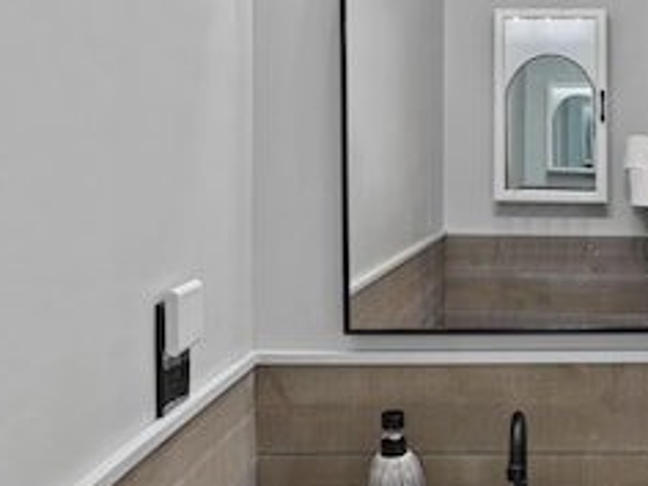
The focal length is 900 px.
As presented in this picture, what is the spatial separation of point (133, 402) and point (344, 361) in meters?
0.49

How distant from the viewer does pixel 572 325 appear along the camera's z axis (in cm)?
142

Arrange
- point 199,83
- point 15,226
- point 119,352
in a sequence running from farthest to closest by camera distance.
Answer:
point 199,83
point 119,352
point 15,226

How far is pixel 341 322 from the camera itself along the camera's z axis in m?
1.49

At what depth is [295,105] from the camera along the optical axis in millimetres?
1483

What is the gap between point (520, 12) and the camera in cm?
145

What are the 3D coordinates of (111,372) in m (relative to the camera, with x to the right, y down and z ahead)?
(-0.21, 0.13, 0.99)

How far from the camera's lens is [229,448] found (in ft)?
4.51

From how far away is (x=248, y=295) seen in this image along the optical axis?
4.84ft

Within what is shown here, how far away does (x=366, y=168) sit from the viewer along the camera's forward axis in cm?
148

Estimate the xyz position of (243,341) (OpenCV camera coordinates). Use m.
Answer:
(-0.12, 0.15, 1.45)

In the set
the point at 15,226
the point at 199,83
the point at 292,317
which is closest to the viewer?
the point at 15,226

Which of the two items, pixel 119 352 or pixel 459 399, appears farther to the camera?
pixel 459 399

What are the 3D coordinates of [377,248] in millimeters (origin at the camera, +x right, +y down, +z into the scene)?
(93, 7, 1488)

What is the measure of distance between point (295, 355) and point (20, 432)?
2.30 ft

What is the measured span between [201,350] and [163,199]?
0.81 feet

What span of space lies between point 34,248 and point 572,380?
0.89 meters

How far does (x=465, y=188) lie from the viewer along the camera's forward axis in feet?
4.91

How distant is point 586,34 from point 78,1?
86 centimetres

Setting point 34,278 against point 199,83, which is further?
point 199,83

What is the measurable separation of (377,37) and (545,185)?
1.22 feet

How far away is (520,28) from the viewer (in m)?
1.45
